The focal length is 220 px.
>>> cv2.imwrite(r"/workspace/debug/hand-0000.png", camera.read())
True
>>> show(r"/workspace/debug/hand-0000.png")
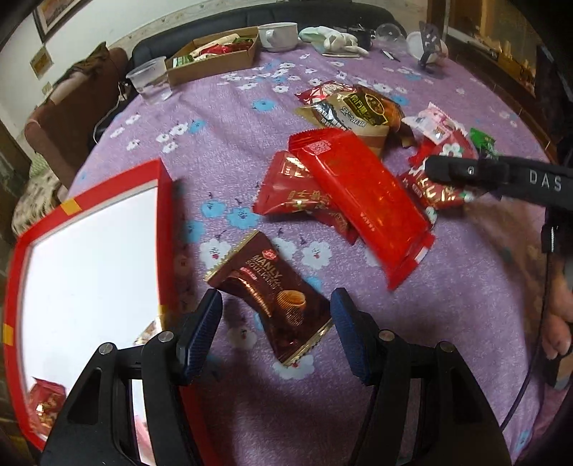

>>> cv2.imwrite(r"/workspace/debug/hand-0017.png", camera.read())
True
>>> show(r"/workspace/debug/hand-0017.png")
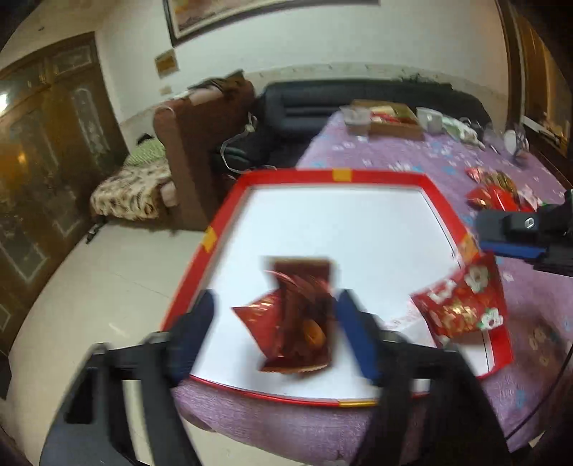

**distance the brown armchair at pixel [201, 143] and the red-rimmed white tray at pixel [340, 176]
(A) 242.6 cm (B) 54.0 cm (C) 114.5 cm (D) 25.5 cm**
C

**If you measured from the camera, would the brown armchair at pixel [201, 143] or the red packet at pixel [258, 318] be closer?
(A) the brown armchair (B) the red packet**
B

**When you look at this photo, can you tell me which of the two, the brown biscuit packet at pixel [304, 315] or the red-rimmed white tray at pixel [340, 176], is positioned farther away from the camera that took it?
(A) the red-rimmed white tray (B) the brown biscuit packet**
A

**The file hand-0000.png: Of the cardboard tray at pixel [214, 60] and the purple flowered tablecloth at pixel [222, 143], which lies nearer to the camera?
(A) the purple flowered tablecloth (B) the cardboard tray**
A

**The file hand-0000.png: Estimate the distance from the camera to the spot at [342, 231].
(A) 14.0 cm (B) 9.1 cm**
A

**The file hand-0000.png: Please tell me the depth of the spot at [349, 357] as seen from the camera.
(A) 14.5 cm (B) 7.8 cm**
B

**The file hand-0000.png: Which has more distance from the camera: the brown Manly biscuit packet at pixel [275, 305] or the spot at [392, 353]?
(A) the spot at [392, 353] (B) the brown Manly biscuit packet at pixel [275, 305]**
B

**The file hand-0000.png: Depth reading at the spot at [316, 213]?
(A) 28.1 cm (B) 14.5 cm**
B

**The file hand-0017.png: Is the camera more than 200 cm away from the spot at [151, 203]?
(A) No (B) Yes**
A

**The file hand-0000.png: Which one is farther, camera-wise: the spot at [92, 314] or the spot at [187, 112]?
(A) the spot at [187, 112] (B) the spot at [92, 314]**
A

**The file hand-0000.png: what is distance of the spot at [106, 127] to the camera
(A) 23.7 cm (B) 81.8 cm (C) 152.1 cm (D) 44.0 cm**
B

